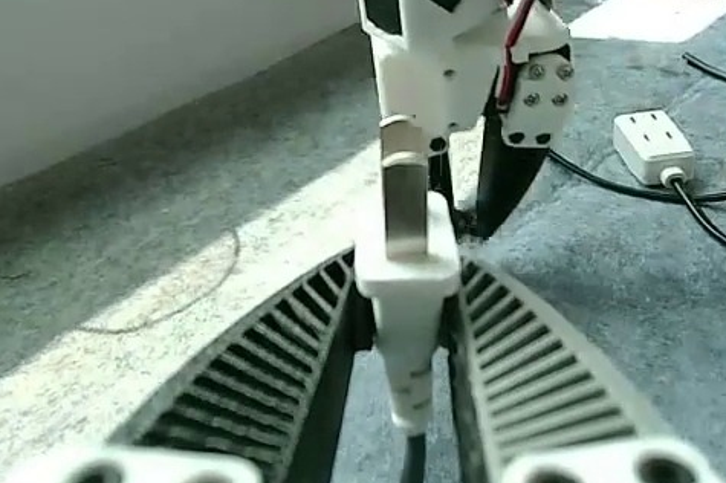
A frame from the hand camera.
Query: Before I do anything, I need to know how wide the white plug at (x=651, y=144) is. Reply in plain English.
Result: For the white plug at (x=651, y=144), the width is 3.7 centimeters.
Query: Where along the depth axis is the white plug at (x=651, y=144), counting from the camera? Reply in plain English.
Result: Seen from the camera, the white plug at (x=651, y=144) lies at a depth of 36.5 centimeters.
